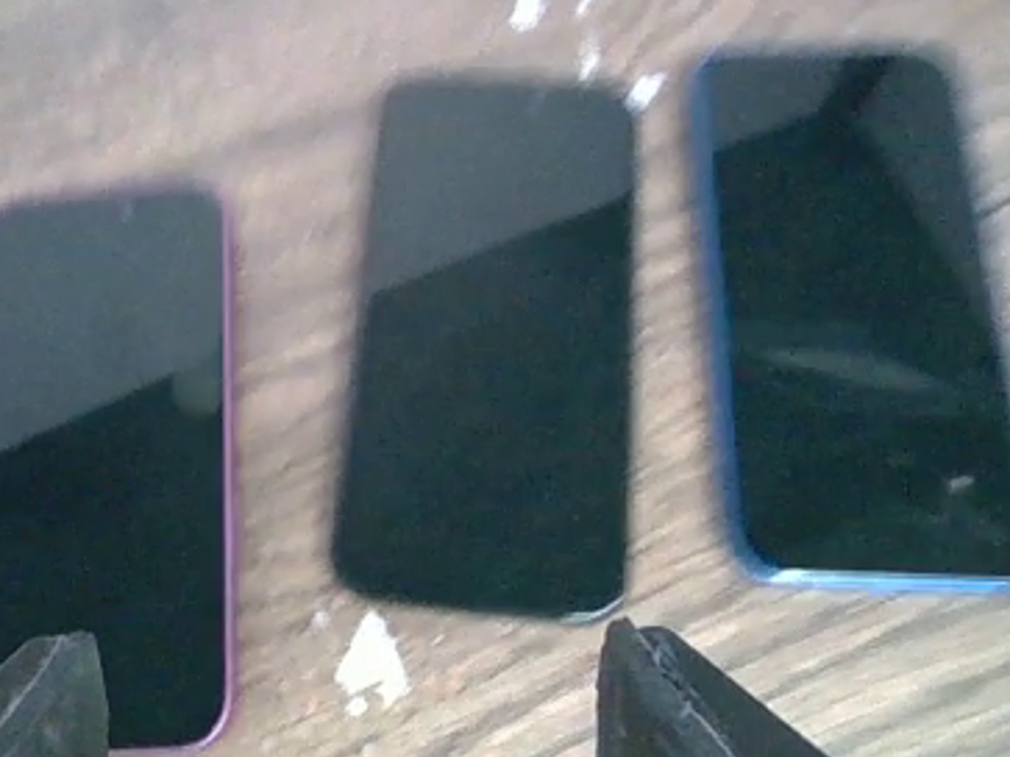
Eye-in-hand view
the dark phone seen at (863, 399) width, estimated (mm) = 71
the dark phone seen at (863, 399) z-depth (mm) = 264
